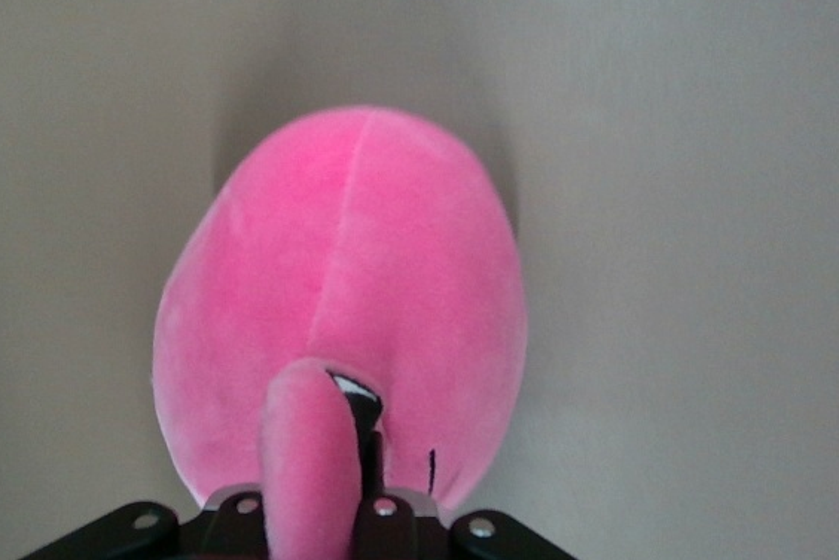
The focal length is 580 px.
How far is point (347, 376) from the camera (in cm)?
15.5
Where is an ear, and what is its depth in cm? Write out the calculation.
Position in the image: (305, 480)
Opposite edges: (262, 491), (360, 491)
Size in pixels = 360 - 262 = 98 px
Real size ~ 2.0 cm
Depth = focal length * real size / size in pixels = 580 * 2.0 / 98 = 11.8 cm
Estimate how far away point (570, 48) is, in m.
0.235
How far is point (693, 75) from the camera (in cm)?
22.8
